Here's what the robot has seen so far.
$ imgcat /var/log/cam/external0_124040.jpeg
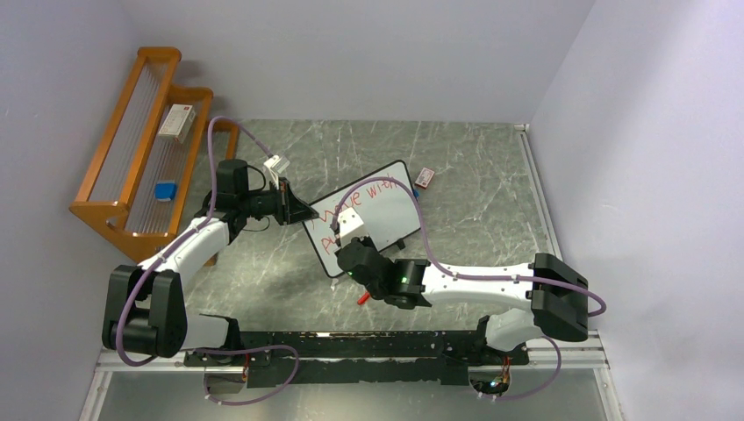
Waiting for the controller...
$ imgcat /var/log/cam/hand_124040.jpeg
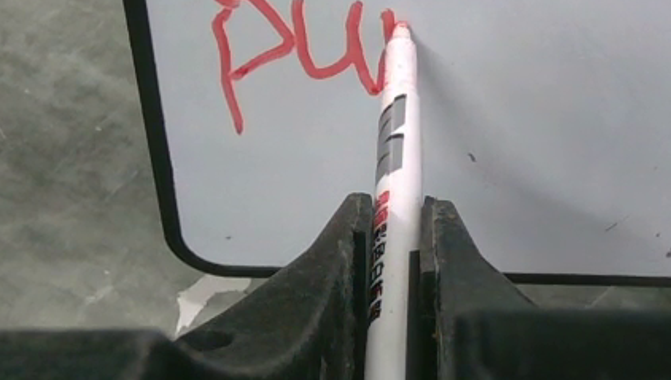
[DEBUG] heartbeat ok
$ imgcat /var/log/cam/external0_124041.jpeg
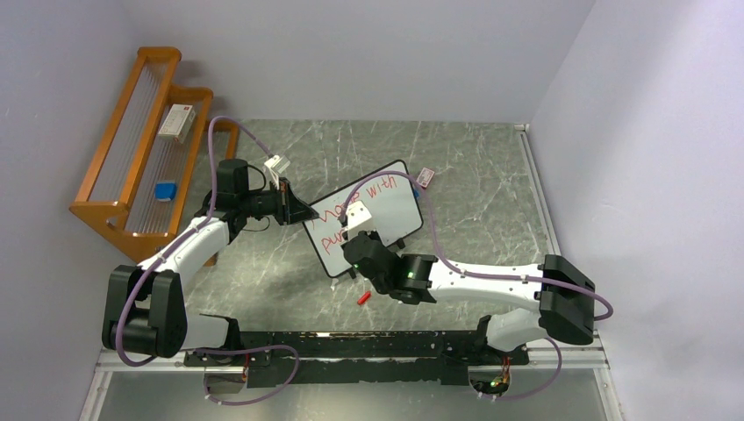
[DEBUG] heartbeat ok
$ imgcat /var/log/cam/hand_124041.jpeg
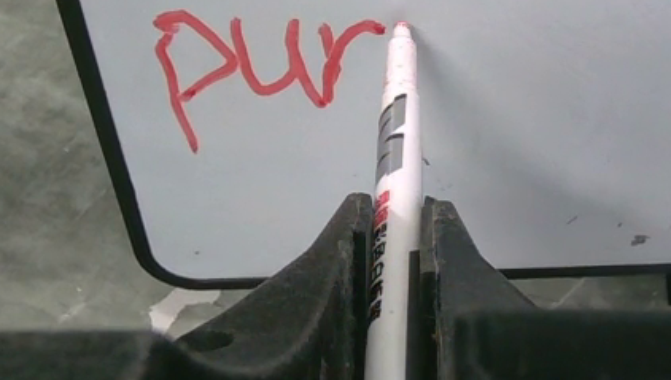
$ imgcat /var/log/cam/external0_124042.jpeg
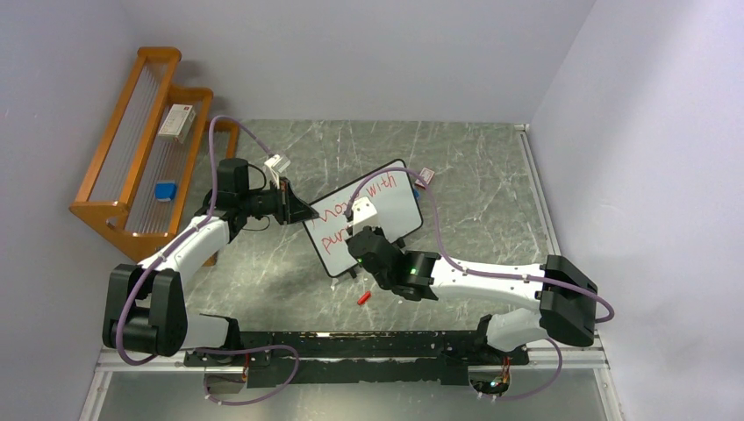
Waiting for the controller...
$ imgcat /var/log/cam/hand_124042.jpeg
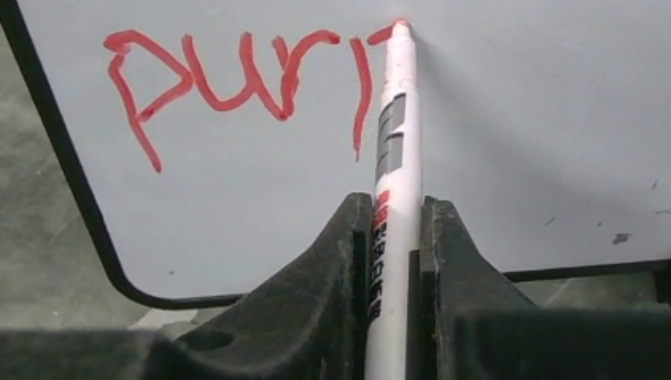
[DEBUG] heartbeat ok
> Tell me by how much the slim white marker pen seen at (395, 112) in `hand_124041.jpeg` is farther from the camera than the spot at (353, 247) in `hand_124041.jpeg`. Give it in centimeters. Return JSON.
{"answer_cm": 3.9}
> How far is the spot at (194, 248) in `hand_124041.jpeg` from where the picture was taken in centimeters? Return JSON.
{"answer_cm": 25.9}
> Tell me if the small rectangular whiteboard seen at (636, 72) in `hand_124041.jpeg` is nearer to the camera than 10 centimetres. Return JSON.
{"answer": false}
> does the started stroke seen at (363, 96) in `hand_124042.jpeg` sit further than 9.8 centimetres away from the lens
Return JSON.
{"answer": true}
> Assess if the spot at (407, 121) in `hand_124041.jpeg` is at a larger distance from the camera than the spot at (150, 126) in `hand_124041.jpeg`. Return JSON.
{"answer": false}
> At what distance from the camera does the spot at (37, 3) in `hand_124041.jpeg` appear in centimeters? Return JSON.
{"answer_cm": 31.0}
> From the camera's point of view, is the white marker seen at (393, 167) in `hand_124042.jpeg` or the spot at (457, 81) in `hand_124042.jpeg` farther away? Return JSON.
{"answer": "spot at (457, 81) in `hand_124042.jpeg`"}
